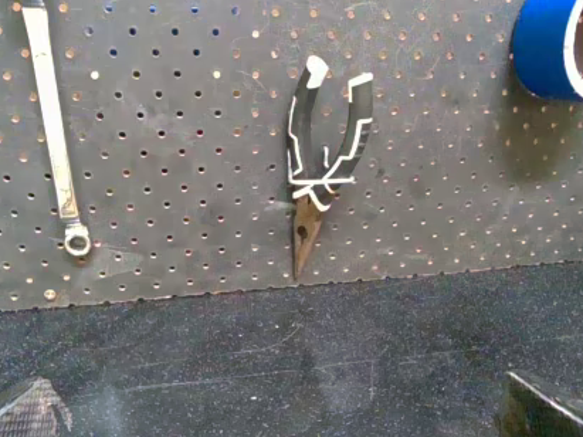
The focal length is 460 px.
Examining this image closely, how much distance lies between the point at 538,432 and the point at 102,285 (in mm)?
320

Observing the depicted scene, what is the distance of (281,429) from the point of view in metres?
0.262

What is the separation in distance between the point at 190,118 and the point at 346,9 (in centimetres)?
12.5

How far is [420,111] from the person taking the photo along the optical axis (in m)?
0.351

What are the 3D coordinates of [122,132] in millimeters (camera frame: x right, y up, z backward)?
(-113, 57, -303)

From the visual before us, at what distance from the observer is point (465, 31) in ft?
1.097

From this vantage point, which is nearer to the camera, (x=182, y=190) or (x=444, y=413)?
(x=444, y=413)

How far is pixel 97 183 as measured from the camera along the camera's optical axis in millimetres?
312

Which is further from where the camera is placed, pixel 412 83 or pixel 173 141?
pixel 412 83

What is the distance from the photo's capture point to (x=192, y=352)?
1.019 ft

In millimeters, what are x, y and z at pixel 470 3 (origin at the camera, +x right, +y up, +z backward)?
(123, 148, -327)

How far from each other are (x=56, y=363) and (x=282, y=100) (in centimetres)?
23.4

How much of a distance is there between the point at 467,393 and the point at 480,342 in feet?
0.181

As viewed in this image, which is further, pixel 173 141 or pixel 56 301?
pixel 56 301

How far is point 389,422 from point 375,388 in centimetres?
2.6

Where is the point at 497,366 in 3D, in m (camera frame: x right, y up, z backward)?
(0.142, -0.102, -0.321)

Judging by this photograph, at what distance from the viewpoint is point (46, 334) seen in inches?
12.33

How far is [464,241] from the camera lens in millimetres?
407

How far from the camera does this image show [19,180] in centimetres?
29.8

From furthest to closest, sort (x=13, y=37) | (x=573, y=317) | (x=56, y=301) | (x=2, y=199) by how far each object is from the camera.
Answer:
1. (x=573, y=317)
2. (x=56, y=301)
3. (x=2, y=199)
4. (x=13, y=37)

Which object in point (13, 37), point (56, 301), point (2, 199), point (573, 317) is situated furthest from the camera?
point (573, 317)

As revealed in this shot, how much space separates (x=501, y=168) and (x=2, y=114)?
1.209 ft

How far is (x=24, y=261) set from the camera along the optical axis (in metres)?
0.321
